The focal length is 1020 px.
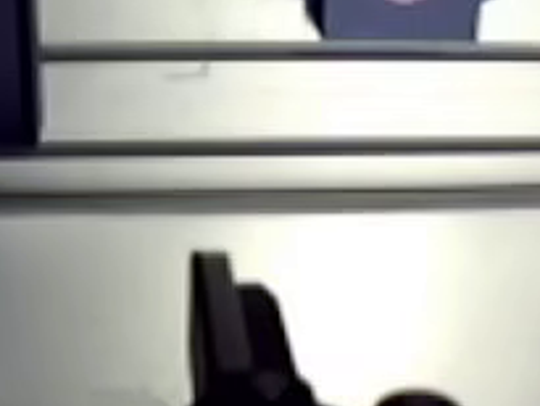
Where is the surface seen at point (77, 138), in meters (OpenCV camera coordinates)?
(-0.094, -0.032, 0.488)

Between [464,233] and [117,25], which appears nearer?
[117,25]

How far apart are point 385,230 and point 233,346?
38.8cm

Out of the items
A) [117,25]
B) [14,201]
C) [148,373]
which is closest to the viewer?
[117,25]

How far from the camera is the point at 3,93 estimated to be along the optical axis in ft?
1.523

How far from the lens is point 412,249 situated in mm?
525

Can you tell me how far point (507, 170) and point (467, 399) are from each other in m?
0.140

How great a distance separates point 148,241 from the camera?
0.508 metres

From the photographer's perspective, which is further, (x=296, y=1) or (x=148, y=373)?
(x=148, y=373)

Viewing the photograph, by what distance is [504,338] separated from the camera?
558 mm

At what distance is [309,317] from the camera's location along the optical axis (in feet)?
1.760

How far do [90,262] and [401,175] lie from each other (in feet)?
0.541

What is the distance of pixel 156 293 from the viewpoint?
52.2 centimetres

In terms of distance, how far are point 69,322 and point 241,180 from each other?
11.8 centimetres

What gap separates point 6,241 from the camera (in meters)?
0.496

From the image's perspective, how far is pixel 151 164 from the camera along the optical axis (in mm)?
500

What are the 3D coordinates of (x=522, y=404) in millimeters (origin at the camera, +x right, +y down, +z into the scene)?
(152, 119, 582)

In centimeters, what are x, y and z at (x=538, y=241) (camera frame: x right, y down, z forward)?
(14.5, 2.1, 53.2)

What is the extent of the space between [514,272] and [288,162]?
0.465 ft

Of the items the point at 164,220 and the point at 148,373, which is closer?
the point at 164,220

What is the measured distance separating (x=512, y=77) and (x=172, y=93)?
171mm

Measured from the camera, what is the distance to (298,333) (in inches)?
21.26

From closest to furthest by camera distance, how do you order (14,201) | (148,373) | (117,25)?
(117,25) < (14,201) < (148,373)
